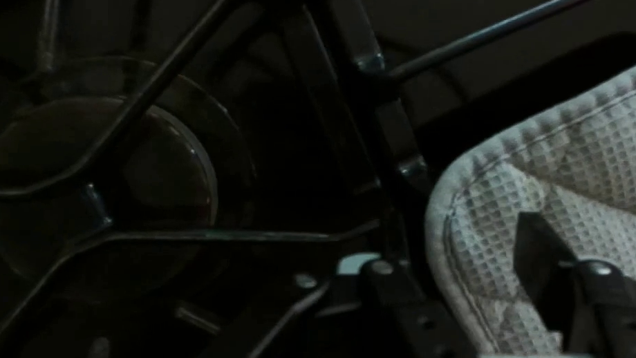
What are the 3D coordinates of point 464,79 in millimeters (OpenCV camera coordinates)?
(73, -49, 246)

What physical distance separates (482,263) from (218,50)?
0.490 feet

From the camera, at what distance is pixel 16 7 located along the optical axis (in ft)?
0.791

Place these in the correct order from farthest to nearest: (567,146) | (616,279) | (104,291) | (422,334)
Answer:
(104,291), (567,146), (616,279), (422,334)

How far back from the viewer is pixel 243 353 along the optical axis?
0.096 m

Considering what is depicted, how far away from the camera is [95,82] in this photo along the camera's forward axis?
0.232 m

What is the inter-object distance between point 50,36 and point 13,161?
0.055 metres

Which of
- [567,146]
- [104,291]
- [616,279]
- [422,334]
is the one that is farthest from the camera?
[104,291]

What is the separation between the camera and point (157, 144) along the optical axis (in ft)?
0.735

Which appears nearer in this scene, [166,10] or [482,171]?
[482,171]

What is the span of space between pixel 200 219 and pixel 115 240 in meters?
0.042

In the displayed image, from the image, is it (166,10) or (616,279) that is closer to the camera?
(616,279)

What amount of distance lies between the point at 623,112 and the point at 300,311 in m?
0.156

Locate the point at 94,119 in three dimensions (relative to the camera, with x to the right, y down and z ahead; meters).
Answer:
(-0.089, -0.024, 0.215)

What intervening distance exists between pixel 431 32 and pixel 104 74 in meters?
0.151

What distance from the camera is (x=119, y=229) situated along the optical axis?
0.201 m

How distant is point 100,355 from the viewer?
0.204 meters

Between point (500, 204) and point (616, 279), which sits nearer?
point (616, 279)

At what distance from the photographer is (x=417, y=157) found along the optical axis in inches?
8.94

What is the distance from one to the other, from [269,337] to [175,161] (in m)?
0.142

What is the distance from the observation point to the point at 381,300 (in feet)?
0.346

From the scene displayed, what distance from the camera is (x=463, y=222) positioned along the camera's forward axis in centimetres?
19.7

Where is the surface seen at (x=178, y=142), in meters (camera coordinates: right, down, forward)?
(-0.059, -0.016, 0.224)
